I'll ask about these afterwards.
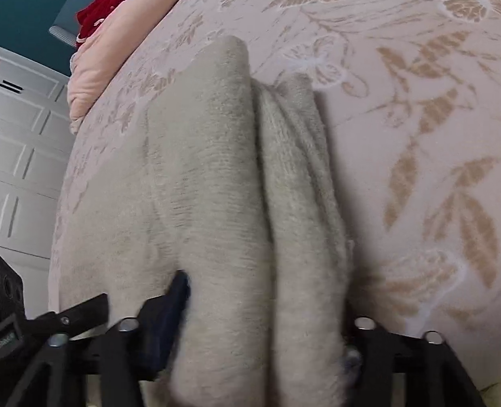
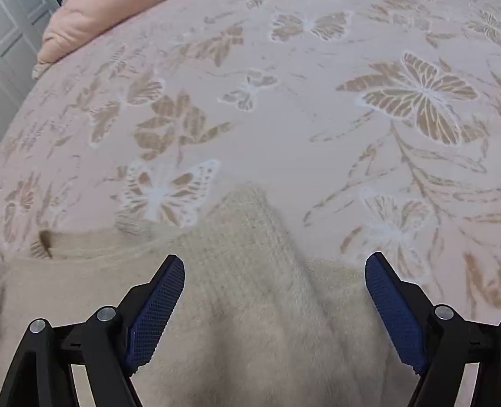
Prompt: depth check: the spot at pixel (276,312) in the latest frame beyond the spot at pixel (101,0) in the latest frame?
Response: No

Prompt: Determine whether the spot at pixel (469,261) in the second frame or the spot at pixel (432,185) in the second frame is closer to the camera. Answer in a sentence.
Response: Of the spot at pixel (469,261) in the second frame and the spot at pixel (432,185) in the second frame, the lower depth value goes to the spot at pixel (469,261) in the second frame.

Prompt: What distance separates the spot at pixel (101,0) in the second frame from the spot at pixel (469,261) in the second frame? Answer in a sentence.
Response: The distance separating the spot at pixel (101,0) in the second frame and the spot at pixel (469,261) in the second frame is roughly 1.055 metres.

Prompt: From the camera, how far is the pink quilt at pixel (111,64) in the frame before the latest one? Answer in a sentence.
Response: The depth at the pink quilt at pixel (111,64) in the frame before the latest one is 0.776 metres.

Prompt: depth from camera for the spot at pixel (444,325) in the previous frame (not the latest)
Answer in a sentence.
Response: The range from the camera to the spot at pixel (444,325) in the previous frame (not the latest) is 0.074 metres.

